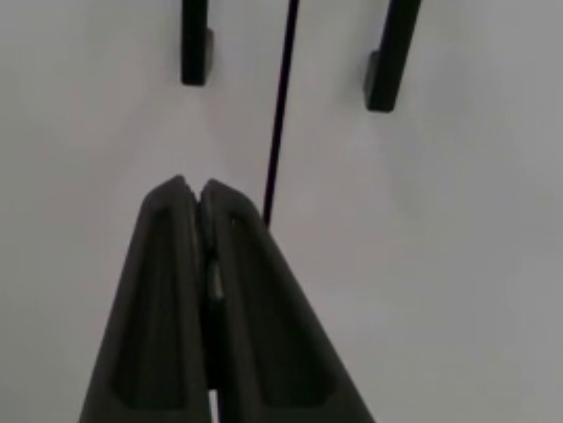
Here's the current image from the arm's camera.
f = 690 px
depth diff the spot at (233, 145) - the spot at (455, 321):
-0.066 m.
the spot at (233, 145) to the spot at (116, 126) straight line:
0.058 m.
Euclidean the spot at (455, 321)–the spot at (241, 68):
0.190 m.
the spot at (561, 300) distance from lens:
0.386 m.
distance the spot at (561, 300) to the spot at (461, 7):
0.175 m.
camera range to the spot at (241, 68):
0.310 m.
